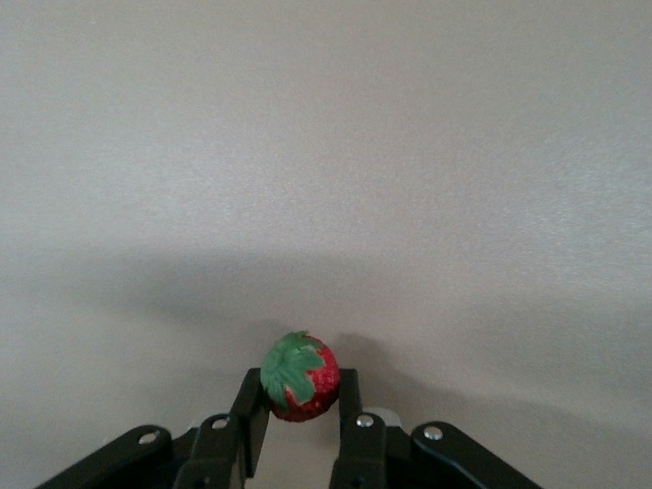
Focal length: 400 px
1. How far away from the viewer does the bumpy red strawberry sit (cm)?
14.0 cm.
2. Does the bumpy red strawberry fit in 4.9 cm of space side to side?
Yes.
